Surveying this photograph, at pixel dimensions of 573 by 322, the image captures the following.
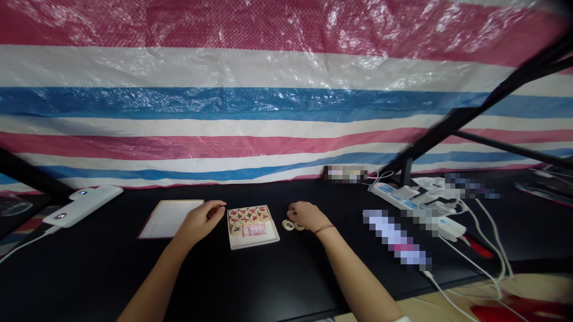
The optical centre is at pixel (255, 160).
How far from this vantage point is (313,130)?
13.08 inches

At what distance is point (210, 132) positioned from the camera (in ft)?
1.073

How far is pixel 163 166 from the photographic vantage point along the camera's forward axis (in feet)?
1.174

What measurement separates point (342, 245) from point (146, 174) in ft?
1.704

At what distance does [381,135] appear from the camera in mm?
450

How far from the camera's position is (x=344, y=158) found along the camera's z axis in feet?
1.753

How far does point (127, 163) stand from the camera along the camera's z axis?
1.121 ft

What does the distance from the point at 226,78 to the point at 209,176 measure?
0.319 m

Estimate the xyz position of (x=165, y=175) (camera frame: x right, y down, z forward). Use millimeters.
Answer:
(-261, 57, 407)

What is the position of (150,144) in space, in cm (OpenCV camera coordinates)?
(-24.4, -4.9, 32.8)

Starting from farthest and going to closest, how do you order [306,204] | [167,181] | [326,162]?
1. [326,162]
2. [167,181]
3. [306,204]

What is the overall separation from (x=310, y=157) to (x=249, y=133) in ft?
0.731

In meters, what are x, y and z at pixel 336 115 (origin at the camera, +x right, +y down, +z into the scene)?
(0.174, -0.126, 0.303)

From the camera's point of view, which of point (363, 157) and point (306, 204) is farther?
point (363, 157)

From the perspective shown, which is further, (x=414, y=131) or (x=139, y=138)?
(x=414, y=131)

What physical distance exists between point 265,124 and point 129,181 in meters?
0.476

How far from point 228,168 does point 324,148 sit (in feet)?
0.940

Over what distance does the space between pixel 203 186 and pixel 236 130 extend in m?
0.382

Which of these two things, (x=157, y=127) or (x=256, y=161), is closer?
(x=157, y=127)

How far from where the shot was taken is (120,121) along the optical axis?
0.975 feet

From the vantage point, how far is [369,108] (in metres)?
0.296

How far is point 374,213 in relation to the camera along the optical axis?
57.7 centimetres

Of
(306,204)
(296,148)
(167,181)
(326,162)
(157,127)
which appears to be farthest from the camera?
(326,162)
